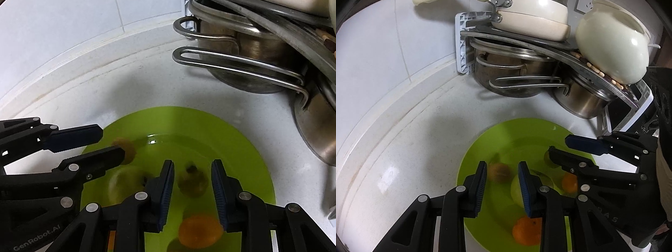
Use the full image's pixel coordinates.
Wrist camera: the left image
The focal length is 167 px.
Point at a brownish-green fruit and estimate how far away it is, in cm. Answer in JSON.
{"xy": [192, 183], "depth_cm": 14.5}
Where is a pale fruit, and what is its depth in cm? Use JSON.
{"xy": [125, 183], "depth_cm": 12.0}
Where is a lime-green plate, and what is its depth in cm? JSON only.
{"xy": [239, 150], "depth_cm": 16.7}
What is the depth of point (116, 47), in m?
0.279
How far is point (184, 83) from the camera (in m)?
0.253
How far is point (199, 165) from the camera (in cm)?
17.2
